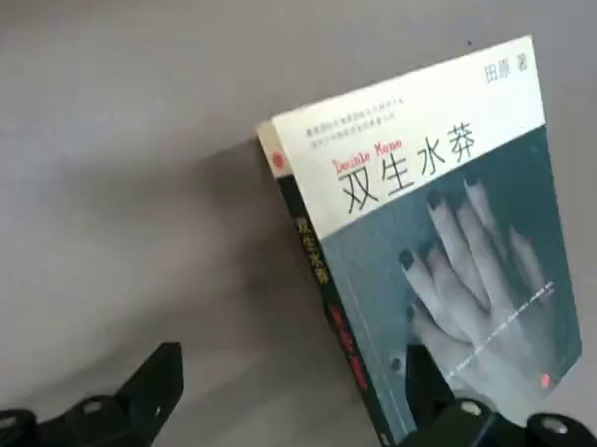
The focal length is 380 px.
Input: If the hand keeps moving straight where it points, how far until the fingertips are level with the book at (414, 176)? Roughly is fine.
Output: around 30 millimetres
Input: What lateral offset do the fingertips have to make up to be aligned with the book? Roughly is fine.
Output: right 53 millimetres
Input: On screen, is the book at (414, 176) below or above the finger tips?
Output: above
